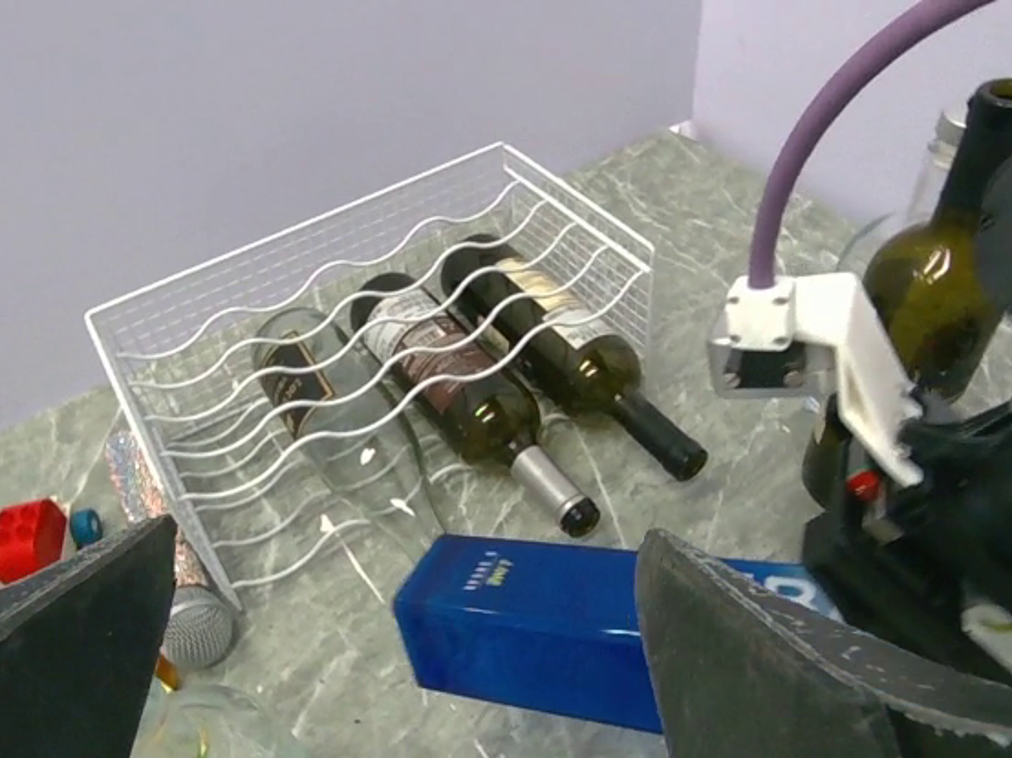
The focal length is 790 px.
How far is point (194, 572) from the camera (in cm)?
54.9
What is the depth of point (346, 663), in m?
0.534
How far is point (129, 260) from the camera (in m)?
0.708
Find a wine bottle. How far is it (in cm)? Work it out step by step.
Pixel: (577, 361)
Endpoints: (546, 394), (608, 324)
Size in pixels = sqrt((608 - 546)**2 + (394 - 324)**2) = 94 px
Real size ~ 7.1 cm
Depth = focal length * real size / size in pixels = 790 * 7.1 / 94 = 59.7 cm
